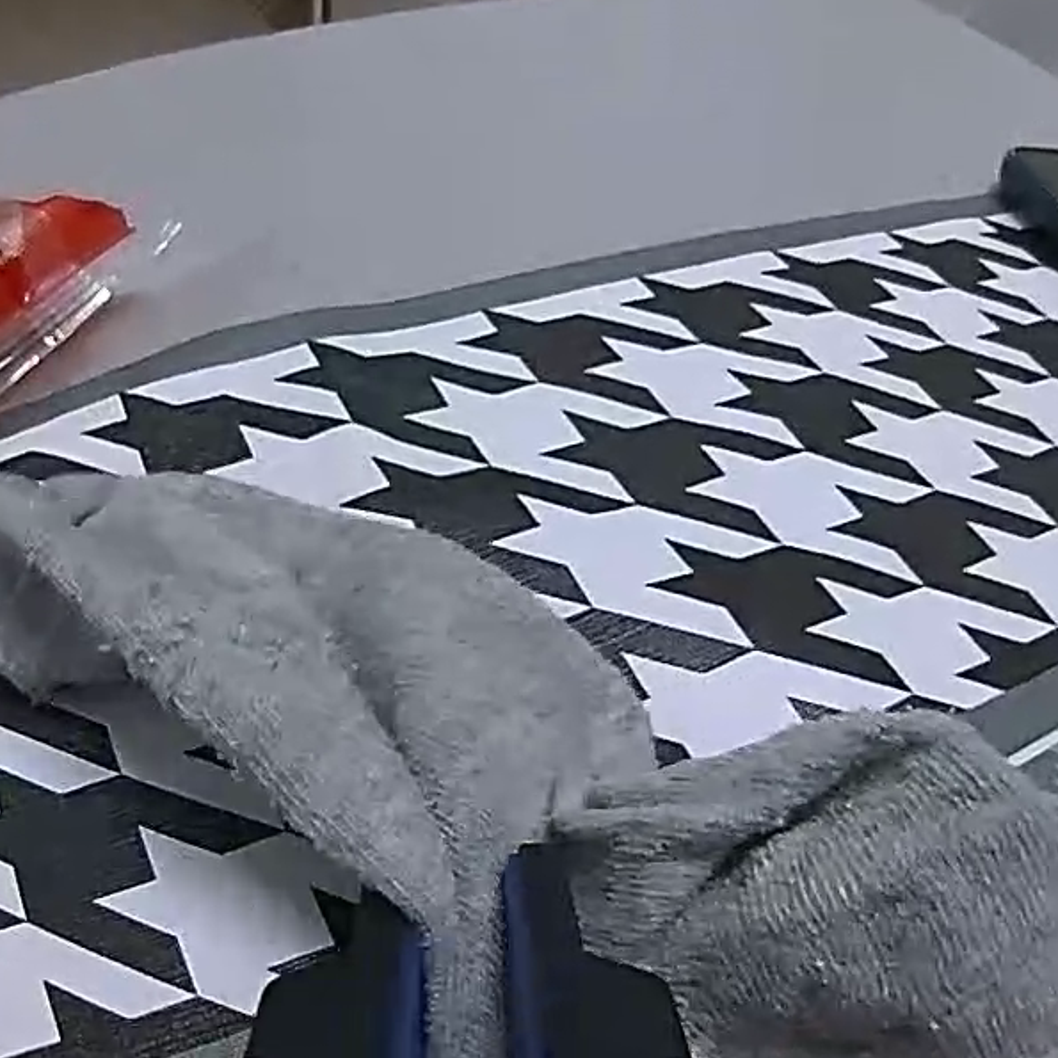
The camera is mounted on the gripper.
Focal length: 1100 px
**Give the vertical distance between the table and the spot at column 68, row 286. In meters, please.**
0.017m.

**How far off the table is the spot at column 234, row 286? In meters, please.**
0.000m.

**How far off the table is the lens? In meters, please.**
0.126m.

